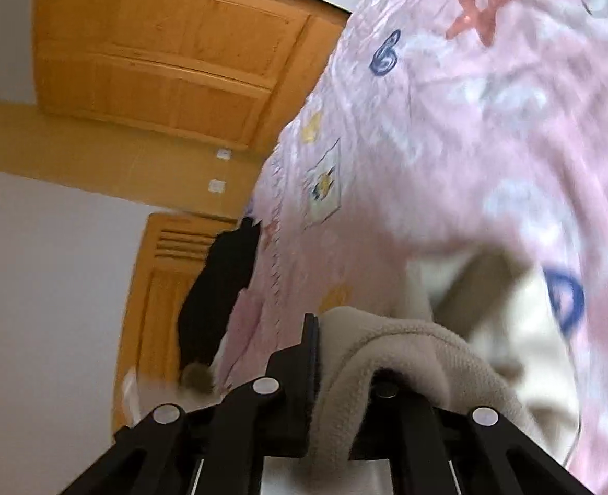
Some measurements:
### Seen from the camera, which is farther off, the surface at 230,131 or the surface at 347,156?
surface at 230,131

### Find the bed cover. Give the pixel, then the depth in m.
560,130, 0.22 m

